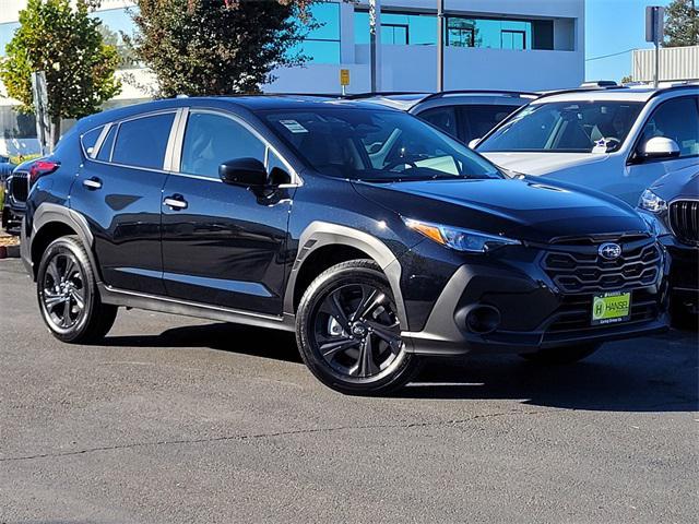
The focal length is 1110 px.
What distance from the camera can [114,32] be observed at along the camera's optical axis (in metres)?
37.7

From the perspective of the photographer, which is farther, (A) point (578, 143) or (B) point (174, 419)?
(A) point (578, 143)

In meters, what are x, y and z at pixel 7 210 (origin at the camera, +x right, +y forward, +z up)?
(-4.01, 12.98, 0.61)

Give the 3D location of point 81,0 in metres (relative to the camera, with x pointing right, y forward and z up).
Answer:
(-5.89, 24.38, 5.75)

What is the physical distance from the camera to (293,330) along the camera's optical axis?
21.3 ft

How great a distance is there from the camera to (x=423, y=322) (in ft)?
19.3

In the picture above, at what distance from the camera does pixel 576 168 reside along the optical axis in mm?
9398

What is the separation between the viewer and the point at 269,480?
4.75m

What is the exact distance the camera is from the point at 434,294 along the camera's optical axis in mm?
5836

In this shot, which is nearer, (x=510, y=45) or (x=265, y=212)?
(x=265, y=212)

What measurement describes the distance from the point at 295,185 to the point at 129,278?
61.1 inches

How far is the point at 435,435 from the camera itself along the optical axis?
5480 millimetres

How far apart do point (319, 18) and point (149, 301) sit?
3204 cm

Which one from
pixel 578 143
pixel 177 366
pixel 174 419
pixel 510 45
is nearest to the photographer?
pixel 174 419

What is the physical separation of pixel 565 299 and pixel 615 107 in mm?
4691

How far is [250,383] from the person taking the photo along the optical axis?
662 centimetres

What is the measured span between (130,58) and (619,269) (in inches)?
824

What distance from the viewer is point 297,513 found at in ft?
14.3

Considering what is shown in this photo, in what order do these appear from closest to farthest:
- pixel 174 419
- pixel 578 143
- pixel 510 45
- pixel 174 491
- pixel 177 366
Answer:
pixel 174 491, pixel 174 419, pixel 177 366, pixel 578 143, pixel 510 45

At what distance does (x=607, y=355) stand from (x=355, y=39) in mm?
33985

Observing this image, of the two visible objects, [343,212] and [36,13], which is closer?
[343,212]

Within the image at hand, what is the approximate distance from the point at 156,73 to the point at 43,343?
1547 cm

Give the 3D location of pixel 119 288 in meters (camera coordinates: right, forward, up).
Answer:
(-1.56, 7.51, -0.18)
